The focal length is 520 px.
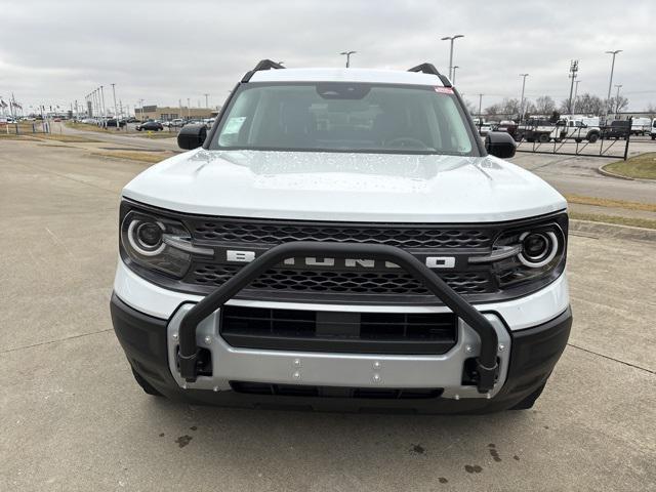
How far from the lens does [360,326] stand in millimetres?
1998

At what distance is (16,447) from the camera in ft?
8.17

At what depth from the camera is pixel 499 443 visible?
259cm

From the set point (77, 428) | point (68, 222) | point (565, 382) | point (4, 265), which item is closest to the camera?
point (77, 428)

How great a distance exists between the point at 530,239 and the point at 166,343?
5.01 ft

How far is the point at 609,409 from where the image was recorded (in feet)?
9.50

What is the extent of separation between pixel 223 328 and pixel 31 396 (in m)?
1.64

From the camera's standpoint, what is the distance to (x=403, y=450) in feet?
8.27

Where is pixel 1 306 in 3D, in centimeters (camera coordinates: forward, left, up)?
(420, 263, -49)

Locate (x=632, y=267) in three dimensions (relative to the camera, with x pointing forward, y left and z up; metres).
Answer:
(5.55, -3.26, -0.22)

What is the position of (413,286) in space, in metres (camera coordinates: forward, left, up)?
(2.03, -0.33, -0.16)

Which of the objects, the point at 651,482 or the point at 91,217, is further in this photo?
the point at 91,217

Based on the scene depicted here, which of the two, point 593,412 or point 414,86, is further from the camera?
point 414,86

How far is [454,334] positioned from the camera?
2.00 m

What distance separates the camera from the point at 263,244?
6.52ft

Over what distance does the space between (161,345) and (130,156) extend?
60.0ft

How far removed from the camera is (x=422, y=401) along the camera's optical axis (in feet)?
6.83

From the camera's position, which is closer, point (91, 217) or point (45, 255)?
point (45, 255)

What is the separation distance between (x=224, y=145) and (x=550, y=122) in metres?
48.0

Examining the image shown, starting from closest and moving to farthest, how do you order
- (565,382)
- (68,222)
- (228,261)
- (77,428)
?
(228,261), (77,428), (565,382), (68,222)

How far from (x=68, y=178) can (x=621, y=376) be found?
12.5 metres

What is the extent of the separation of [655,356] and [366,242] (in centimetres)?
270

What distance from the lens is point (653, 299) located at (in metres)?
4.58
